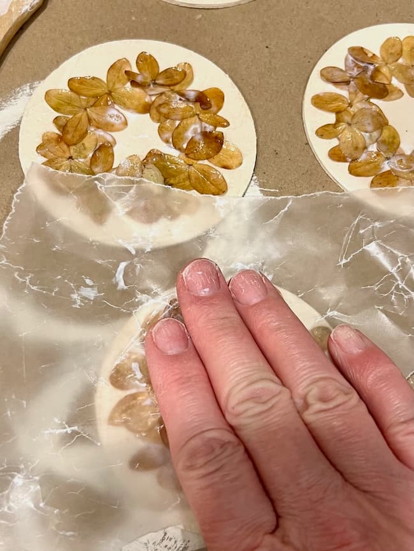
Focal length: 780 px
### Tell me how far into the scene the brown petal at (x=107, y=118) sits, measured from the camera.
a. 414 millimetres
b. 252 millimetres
b. 252 millimetres

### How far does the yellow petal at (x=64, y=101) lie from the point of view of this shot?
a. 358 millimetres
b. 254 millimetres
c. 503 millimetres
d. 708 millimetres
b. 254 millimetres

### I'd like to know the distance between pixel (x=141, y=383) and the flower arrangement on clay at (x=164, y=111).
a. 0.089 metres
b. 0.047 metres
a. 0.089 metres

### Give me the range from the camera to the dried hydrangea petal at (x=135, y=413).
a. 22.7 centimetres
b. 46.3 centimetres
a. 22.7 centimetres

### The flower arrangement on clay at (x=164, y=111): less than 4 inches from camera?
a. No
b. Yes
a. No

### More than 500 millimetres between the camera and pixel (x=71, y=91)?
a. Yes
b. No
b. No

